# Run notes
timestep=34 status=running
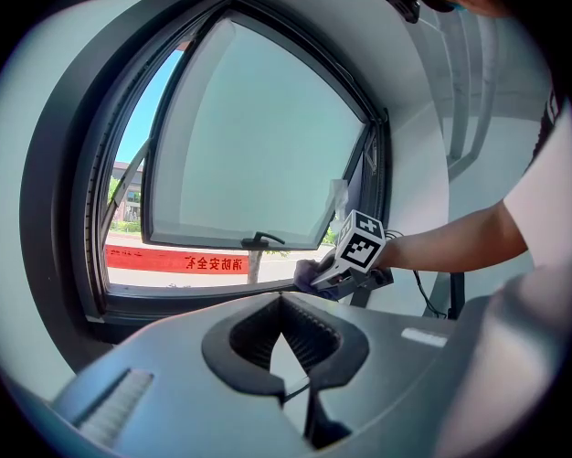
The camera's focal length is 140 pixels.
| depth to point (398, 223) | 509 mm |
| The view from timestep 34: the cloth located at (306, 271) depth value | 331 mm |
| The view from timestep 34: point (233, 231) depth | 509 mm |
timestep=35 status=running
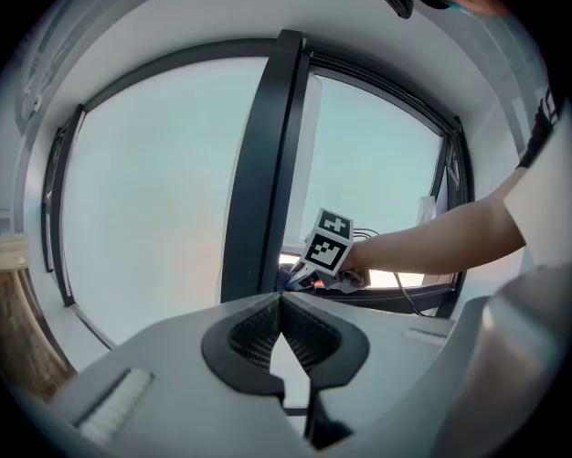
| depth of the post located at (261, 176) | 250 mm |
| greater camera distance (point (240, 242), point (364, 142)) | point (364, 142) |
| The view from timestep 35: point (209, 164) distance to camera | 369 mm |
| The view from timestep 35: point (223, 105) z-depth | 335 mm |
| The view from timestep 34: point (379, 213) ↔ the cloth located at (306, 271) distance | 455 mm |
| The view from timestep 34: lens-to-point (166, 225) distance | 368 mm |
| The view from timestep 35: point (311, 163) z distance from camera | 506 mm |
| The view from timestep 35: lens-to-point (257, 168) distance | 248 mm |
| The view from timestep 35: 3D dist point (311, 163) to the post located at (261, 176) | 334 mm |
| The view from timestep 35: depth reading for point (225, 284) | 259 mm |
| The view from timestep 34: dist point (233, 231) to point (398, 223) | 694 mm |
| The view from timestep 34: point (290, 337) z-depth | 91 mm |
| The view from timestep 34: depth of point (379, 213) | 544 mm |
